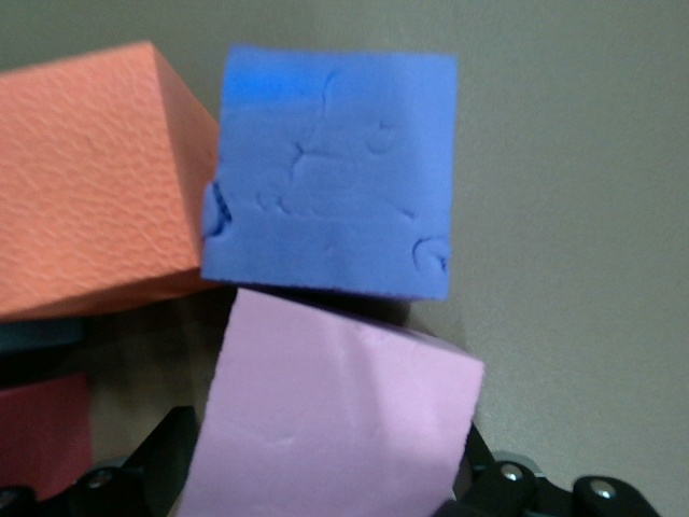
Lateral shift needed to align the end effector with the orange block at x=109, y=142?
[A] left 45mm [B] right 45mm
[A]
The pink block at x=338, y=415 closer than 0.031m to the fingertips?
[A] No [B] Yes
[A]
